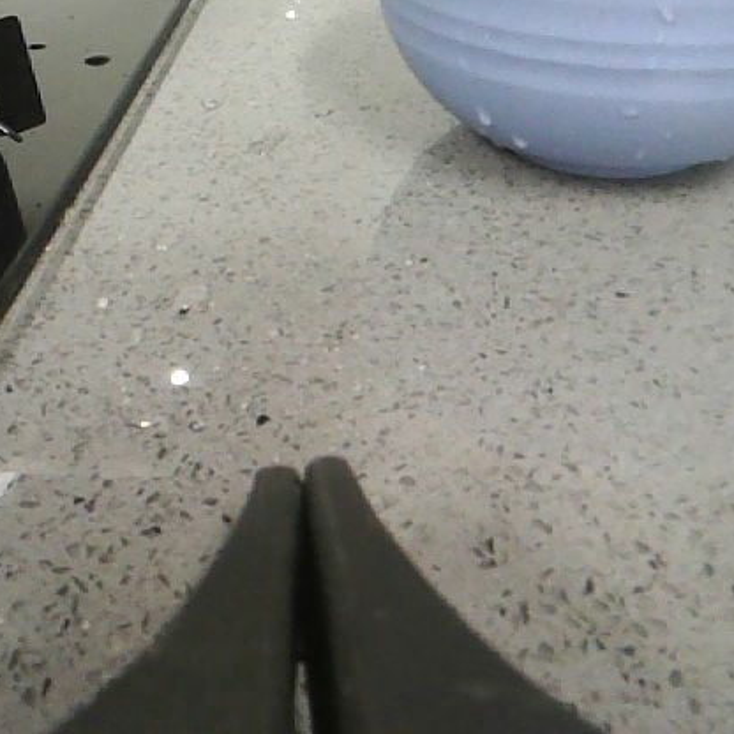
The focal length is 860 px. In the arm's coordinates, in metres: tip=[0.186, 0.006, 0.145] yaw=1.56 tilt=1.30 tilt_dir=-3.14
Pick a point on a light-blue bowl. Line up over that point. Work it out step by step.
Light-blue bowl: pixel (620, 32)
Spot straight below the gripper: (324, 651)
Gap right in the image: about 0.069 m
Gap up in the image: about 0.101 m
Image right, in the arm's axes = (cos(yaw), sin(yaw)) = (cos(1.56), sin(1.56)) = (0.011, 1.000)
Image up, in the arm's axes = (-sin(yaw), cos(yaw)) = (-1.000, 0.011)
Move = gap right * image right + gap up * image up = 0.069 * (0.011, 1.000) + 0.101 * (-1.000, 0.011) = (-0.100, 0.070) m
New position = tip + move = (0.186, 0.006) + (-0.100, 0.070) = (0.086, 0.076) m
Length of the move = sqrt((-0.100)^2 + 0.070^2) = 0.122 m
Lined up already (within 0.02 m)? 0.122 >= 0.02, so no
